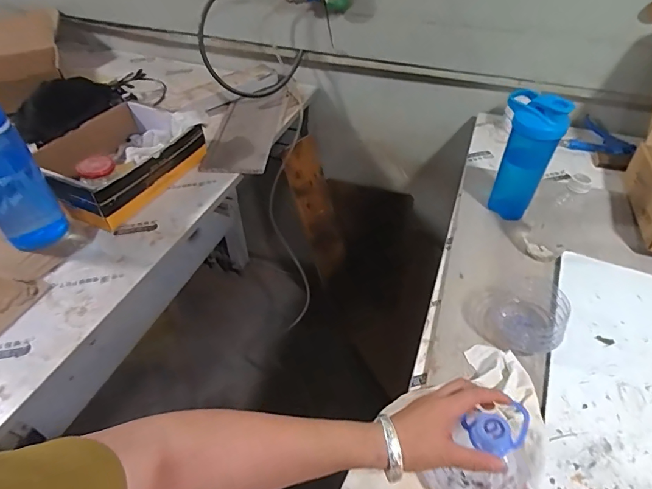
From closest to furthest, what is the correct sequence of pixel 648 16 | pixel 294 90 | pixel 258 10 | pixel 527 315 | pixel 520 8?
pixel 527 315, pixel 648 16, pixel 520 8, pixel 258 10, pixel 294 90

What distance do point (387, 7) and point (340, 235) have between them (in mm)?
772

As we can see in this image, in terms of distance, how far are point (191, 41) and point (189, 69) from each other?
3.59 inches

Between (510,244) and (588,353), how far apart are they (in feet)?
0.772

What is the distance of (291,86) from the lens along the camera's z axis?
1253 millimetres

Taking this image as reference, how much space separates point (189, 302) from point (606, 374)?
1.576 m

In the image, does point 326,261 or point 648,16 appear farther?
point 326,261

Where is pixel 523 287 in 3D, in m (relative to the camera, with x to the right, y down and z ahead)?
(0.319, 0.071, 0.667)

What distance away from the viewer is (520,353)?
0.601 meters

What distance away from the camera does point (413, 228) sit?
4.962 ft

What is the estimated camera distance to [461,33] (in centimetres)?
105.7

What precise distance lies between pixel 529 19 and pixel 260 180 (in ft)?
3.233

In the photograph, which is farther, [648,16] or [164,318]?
[164,318]

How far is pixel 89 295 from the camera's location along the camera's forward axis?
0.720m

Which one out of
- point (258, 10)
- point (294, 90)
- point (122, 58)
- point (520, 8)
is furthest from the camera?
point (122, 58)

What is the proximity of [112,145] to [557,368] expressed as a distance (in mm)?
1029

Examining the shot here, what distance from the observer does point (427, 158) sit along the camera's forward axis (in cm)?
131.9

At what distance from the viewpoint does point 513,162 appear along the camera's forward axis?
0.753m

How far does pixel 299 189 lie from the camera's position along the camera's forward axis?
1.411 metres

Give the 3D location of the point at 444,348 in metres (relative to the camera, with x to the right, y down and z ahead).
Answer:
(0.174, 0.153, 0.609)

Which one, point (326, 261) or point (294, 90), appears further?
point (326, 261)

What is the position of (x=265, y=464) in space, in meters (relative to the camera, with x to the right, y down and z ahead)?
(-0.054, 0.198, 0.371)

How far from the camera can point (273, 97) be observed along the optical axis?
1.196m
